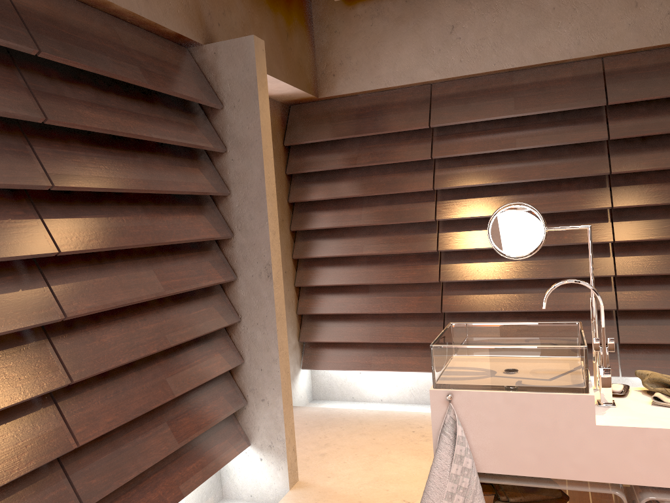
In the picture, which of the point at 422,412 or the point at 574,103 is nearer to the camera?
the point at 574,103

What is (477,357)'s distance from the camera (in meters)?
1.59

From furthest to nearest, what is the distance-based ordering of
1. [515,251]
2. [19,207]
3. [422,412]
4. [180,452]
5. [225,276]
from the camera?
[422,412] → [225,276] → [180,452] → [515,251] → [19,207]

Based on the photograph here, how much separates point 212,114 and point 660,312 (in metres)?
2.62

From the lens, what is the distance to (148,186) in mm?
2059

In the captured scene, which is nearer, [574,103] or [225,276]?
[225,276]

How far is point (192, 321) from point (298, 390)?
1.76 metres

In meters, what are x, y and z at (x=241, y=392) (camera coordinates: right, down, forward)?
(-0.42, 0.64, 2.62)

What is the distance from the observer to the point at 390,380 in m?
3.91

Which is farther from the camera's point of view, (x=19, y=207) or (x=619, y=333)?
(x=619, y=333)

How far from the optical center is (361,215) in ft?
12.3

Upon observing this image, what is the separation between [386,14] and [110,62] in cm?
219

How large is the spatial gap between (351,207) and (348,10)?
126 cm

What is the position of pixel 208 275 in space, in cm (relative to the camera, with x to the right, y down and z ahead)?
(-53, 10, 241)

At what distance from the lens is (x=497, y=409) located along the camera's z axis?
157 centimetres

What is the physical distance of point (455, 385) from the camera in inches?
63.6

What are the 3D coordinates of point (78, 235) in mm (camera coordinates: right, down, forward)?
(-782, -49, 1766)

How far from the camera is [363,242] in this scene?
12.4 ft

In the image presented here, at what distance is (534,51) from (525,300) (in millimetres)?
1451

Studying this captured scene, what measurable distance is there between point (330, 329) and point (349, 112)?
4.71ft

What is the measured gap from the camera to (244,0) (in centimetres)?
295

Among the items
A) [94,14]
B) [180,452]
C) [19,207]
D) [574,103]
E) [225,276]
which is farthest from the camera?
[574,103]

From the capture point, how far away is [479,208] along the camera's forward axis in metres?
3.48
